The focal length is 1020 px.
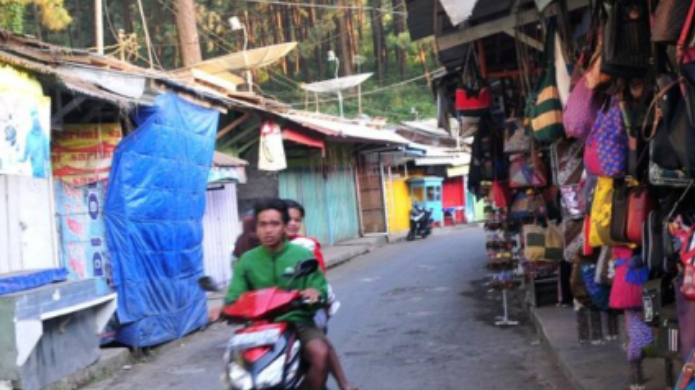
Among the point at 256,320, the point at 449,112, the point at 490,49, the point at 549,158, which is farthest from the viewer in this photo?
the point at 449,112

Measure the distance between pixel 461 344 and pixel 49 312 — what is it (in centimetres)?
430

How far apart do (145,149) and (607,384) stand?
23.1ft

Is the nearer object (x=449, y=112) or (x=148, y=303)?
(x=148, y=303)

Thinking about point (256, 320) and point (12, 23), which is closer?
point (256, 320)

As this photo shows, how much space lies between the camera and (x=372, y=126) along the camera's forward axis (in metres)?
36.9

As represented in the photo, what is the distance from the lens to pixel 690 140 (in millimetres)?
4635

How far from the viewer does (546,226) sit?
11.1 meters

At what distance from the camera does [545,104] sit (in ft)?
27.2

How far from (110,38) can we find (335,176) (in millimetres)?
16092

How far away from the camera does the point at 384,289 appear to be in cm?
1800

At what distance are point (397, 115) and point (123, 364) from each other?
130 ft

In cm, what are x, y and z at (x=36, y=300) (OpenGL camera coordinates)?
(-282, -96, -949)

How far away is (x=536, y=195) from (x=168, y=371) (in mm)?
4447

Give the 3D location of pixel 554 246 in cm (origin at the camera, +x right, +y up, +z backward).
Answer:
(223, -56, -1085)

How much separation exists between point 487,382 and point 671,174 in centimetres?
382

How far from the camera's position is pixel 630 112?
630cm

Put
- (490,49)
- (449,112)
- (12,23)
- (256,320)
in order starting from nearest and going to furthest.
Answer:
(256,320), (490,49), (449,112), (12,23)

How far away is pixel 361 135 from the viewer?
29.7m

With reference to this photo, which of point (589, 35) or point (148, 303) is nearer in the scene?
point (589, 35)

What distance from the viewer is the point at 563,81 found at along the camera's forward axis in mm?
8097

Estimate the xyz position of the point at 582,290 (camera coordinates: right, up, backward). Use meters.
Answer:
(1.95, -0.80, -8.37)

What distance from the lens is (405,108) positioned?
51187mm
